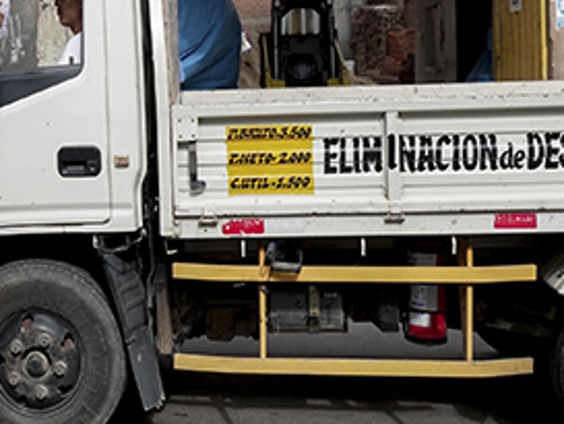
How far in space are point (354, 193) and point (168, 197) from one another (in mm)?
787

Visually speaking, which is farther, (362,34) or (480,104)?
(362,34)

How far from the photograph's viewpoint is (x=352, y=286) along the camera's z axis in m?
5.28

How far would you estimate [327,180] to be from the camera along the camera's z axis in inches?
193

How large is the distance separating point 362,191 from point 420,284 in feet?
1.72

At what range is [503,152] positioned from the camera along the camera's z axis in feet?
15.7

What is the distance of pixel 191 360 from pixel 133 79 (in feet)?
4.12

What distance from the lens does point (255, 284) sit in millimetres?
5283

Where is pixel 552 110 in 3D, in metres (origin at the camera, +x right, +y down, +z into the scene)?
(1.12, -0.42, 4.73)

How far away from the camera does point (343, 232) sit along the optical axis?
4.88 metres

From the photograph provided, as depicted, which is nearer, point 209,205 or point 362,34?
point 209,205

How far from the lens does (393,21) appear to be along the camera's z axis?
2691 cm

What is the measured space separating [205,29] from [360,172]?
2.51 meters

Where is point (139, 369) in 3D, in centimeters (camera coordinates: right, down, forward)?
(-61, 67, 501)

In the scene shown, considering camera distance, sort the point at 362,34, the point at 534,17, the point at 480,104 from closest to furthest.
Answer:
the point at 480,104 < the point at 534,17 < the point at 362,34

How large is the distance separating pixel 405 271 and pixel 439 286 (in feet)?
1.01

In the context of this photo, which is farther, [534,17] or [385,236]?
[534,17]

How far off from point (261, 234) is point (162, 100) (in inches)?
27.6

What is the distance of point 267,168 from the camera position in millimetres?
4929

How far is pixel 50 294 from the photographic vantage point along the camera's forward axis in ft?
16.7

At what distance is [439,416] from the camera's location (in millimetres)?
5825

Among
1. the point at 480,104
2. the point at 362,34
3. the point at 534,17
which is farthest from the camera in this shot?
the point at 362,34

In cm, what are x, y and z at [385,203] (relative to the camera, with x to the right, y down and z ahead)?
(43, -3, 484)
